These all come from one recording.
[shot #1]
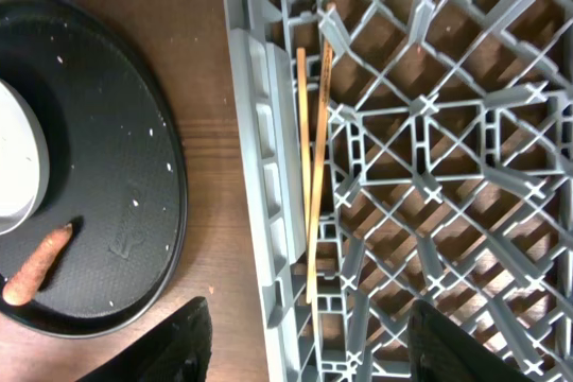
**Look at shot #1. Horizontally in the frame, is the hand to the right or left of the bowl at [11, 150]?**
right

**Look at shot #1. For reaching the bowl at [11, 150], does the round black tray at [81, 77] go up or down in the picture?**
down

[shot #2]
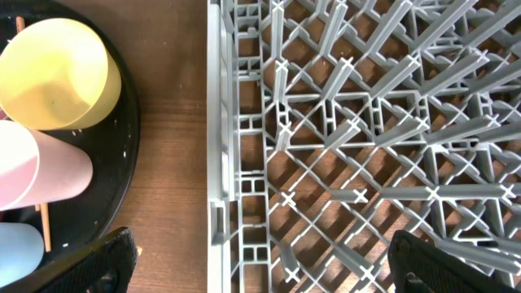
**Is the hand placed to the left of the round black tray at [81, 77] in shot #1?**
no

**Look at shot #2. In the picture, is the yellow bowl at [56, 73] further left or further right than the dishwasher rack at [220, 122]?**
left

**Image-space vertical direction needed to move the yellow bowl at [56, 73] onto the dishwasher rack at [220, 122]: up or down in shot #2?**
down

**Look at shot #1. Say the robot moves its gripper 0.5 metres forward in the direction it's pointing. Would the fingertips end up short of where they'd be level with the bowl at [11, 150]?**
no

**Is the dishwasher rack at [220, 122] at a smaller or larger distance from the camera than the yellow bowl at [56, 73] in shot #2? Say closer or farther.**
closer

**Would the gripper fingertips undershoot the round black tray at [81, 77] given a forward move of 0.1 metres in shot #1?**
yes

